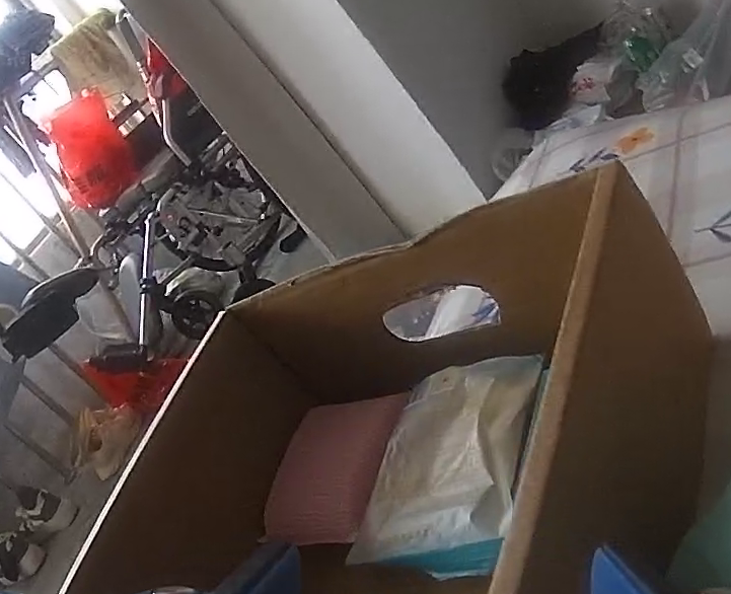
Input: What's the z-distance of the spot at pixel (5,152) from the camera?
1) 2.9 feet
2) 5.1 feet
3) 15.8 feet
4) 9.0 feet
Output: 4
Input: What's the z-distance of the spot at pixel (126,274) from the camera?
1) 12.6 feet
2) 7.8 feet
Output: 2
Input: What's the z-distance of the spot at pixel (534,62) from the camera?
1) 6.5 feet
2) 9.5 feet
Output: 1
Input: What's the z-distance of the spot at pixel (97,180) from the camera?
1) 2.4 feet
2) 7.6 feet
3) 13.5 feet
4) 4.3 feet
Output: 2
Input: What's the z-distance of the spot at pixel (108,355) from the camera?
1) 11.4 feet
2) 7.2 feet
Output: 2
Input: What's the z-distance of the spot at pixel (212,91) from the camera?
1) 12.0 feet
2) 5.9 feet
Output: 2
